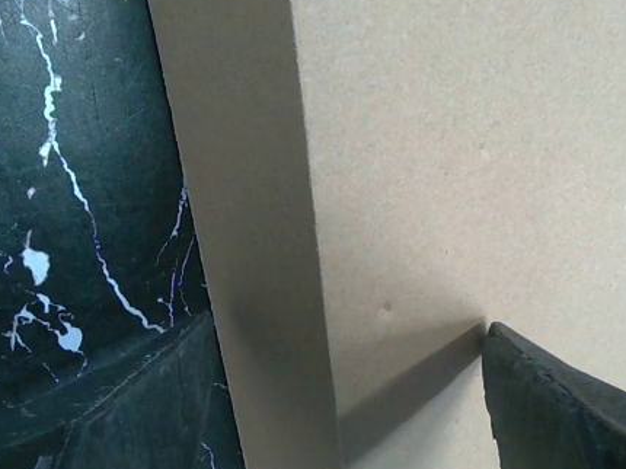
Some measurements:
Q1. Compute the lateral displacement of the cardboard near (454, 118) from the center of the fingertips.
A1. 0.9 inches right

